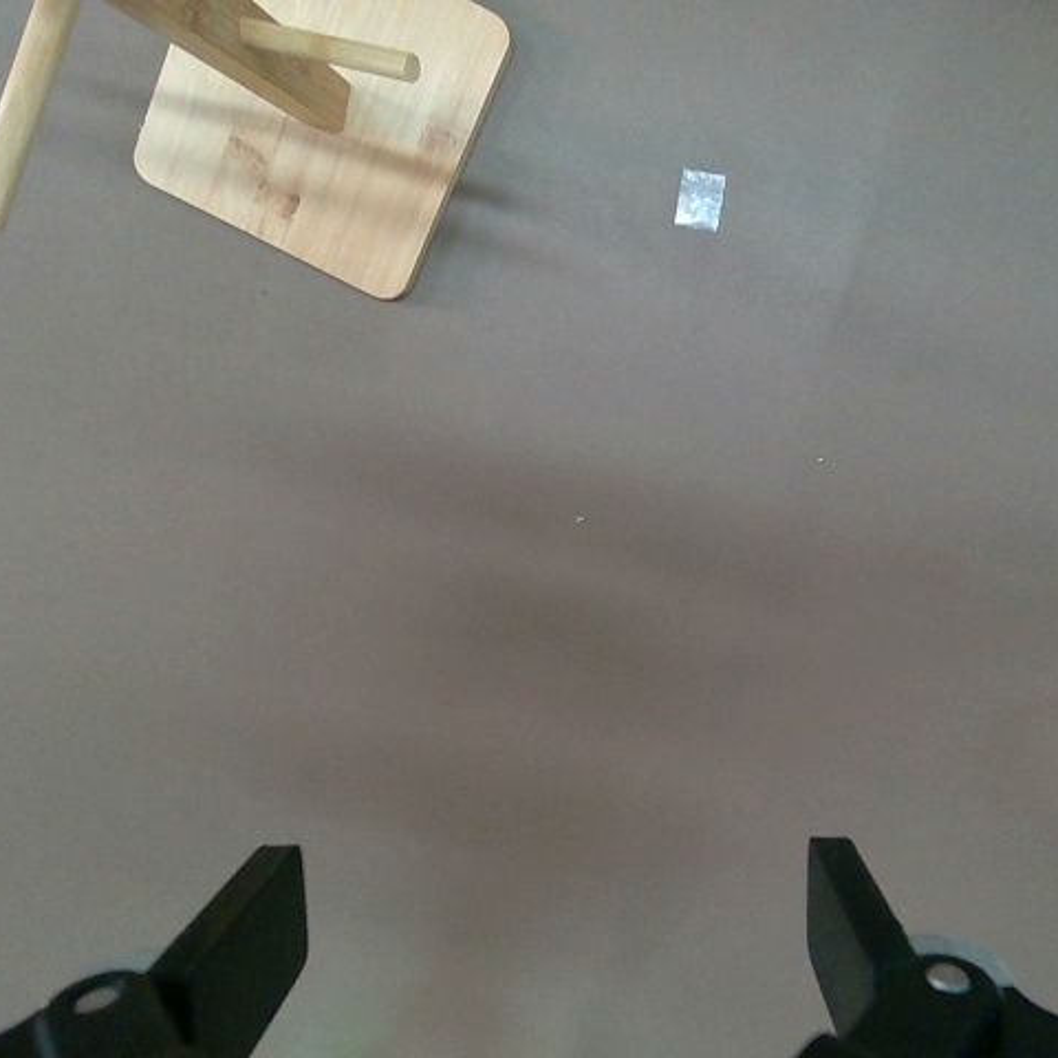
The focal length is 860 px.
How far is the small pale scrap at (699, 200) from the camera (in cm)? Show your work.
Actual size: about 2.9 cm
Opposite edges: (696, 227), (704, 172)
Apparent size = sqrt((704 - 696)^2 + (227 - 172)^2) = 56 px
Depth = focal length * actual size / apparent size = 860 * 2.9 / 56 = 44.5 cm
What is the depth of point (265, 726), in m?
0.54
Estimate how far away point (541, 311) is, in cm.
48.1
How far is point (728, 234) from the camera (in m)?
0.47
